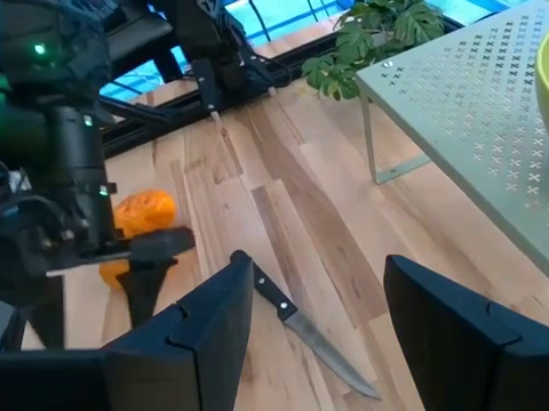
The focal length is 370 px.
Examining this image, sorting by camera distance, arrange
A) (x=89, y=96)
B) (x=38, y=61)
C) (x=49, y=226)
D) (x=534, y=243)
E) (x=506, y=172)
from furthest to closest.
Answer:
1. (x=89, y=96)
2. (x=38, y=61)
3. (x=49, y=226)
4. (x=506, y=172)
5. (x=534, y=243)

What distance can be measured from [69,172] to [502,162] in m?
0.31

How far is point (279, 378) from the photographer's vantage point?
333 millimetres

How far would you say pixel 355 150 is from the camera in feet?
1.64

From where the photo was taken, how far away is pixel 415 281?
0.08 metres

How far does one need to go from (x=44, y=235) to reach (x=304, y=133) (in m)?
0.39

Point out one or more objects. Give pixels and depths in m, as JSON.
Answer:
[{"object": "slim dark knife", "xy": [300, 320], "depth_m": 0.357}]

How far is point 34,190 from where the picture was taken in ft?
0.95

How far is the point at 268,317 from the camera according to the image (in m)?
0.38

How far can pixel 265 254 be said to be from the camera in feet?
1.41

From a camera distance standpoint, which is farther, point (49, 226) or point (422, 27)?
point (422, 27)

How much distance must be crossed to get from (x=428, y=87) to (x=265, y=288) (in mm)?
245

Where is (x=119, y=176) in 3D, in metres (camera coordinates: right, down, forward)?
(-0.252, -0.048, 0.615)

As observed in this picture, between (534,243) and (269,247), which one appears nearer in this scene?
(534,243)

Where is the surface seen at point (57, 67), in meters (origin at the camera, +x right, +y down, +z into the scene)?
(-0.162, -0.103, 0.282)

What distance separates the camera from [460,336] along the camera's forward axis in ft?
0.22

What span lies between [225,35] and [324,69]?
7.04 inches

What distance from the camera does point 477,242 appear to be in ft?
1.19
